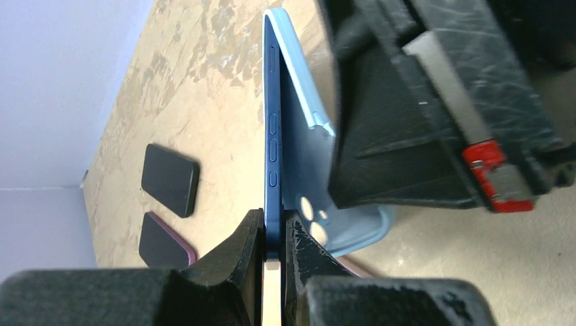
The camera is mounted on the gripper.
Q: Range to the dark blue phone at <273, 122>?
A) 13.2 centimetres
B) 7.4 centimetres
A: A
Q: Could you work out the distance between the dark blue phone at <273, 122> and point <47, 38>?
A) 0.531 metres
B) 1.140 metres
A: A
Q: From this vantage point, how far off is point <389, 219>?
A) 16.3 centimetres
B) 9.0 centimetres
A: A
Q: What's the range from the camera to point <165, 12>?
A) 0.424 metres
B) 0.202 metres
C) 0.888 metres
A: A
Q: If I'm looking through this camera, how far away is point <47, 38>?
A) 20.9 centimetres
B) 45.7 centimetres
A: B
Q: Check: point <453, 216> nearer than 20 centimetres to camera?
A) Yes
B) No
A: A
